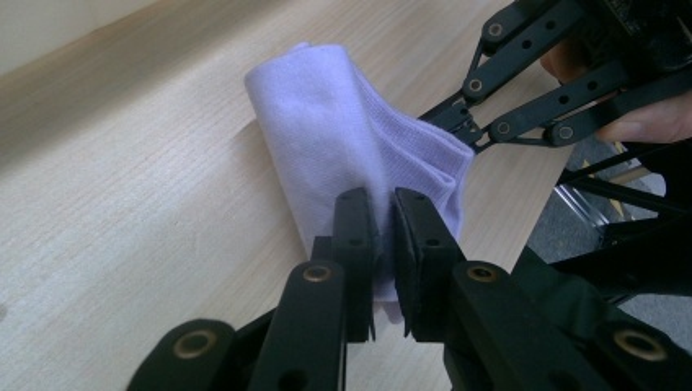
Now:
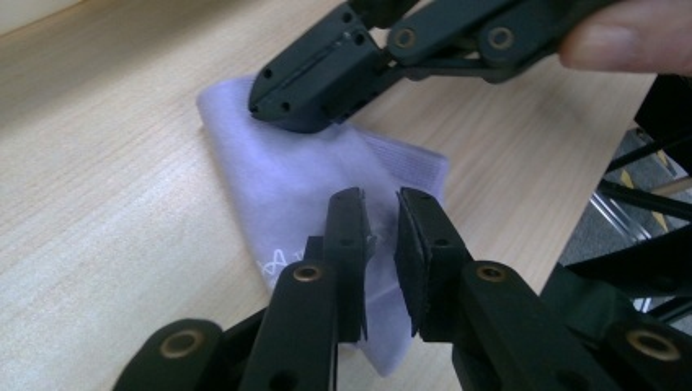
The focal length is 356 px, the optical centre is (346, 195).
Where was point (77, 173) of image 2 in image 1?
[98, 192]
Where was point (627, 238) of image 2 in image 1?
[588, 224]
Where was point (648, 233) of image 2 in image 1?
[607, 219]
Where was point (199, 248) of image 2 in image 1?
[211, 255]
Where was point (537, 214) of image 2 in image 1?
[504, 213]
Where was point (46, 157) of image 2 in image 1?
[69, 178]
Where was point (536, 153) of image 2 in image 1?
[503, 159]
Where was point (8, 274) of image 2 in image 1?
[44, 285]
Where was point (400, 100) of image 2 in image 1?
hidden
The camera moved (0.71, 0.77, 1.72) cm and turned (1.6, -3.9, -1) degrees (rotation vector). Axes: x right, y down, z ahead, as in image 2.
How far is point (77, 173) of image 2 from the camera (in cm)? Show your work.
Match in image 1: (98, 192)
Lens distortion: small
Without the rotation = (98, 192) rotated by (-1.6, 3.9, 1) degrees = (132, 198)
Parallax in x = 132 - 77 = 55 px
Pixels from centre = 132 - 346 = -214 px
Depth = (focal length × move right - pixels from centre × move ahead) / parallax = (356 × 0.71 - (-214) × 1.72) / 55 = (252.76 - (-368.08)) / 55 = 620.84 / 55 = 11.3 cm
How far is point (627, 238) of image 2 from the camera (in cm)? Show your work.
Match in image 1: (588, 224)
Lens distortion: small
Without the rotation = (588, 224) rotated by (-1.6, 3.9, 1) degrees = (625, 240)
Parallax in x = 625 - 627 = -2 px, too small to triangulate
Depth ≈ 94.2 cm
